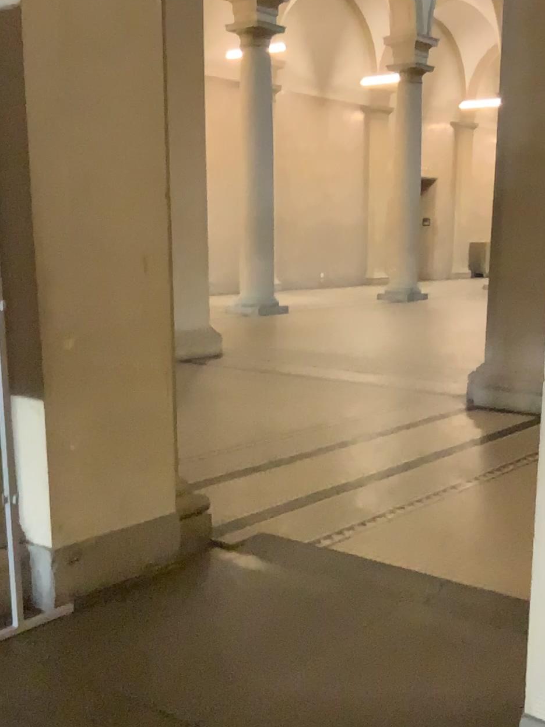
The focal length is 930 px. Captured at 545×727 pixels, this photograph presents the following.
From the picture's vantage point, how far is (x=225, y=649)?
113 inches

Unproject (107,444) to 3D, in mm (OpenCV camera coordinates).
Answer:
(-580, 286, 3311)

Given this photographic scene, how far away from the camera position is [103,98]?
3.18 metres

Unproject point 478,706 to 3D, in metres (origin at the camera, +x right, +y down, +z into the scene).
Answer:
(0.57, 0.94, 2.47)

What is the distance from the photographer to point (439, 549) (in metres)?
3.73

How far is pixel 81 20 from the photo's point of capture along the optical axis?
3.09 meters

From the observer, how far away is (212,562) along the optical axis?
12.0 feet

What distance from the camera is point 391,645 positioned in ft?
9.45

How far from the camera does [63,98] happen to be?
3067 mm

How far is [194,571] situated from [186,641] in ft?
2.10

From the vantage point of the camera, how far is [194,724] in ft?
7.91

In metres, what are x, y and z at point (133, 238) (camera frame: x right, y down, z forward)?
(-0.48, -0.43, 3.34)

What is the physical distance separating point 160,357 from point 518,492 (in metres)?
1.99

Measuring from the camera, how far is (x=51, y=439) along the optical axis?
3.11 metres
